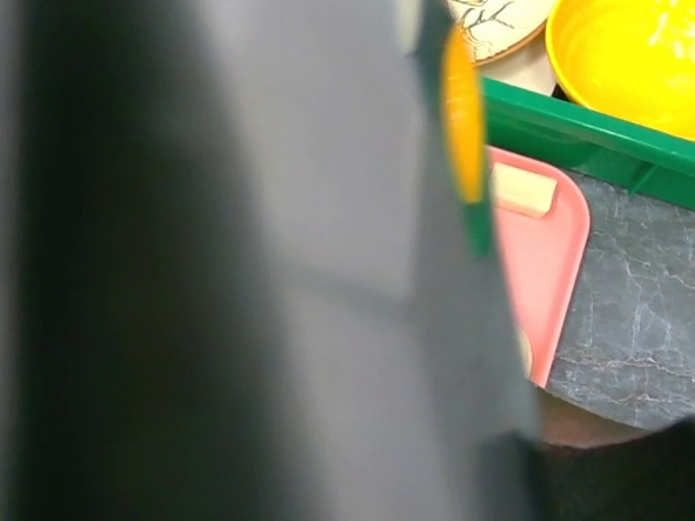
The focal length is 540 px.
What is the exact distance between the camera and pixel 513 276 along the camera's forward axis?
0.973ft

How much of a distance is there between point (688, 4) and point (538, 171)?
0.425 feet

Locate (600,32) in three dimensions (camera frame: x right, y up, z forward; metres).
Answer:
(0.149, 0.134, 0.311)

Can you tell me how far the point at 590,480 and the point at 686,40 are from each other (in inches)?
13.50

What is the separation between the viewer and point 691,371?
10.88 inches

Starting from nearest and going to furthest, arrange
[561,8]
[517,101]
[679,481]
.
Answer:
[679,481]
[517,101]
[561,8]

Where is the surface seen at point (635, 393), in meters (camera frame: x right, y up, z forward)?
(0.147, -0.068, 0.275)

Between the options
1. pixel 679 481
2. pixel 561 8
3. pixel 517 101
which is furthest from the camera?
pixel 561 8

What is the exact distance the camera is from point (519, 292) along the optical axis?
0.29m

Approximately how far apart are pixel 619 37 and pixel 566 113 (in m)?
0.09

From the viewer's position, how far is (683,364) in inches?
10.94

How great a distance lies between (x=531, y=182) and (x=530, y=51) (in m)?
0.09

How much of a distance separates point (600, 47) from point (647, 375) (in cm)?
18.8

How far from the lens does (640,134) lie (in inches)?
10.06

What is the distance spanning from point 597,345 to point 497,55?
17.2 cm

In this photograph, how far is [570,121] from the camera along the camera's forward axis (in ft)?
0.86

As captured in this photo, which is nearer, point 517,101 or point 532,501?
point 532,501

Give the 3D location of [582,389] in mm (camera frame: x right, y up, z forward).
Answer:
(121, -66, 277)

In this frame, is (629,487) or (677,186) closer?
(629,487)

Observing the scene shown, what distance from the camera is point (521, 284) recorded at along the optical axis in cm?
29.4

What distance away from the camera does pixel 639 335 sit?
11.19 inches

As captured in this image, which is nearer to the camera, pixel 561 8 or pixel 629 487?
pixel 629 487

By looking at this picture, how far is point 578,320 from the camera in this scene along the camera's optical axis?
0.949 feet
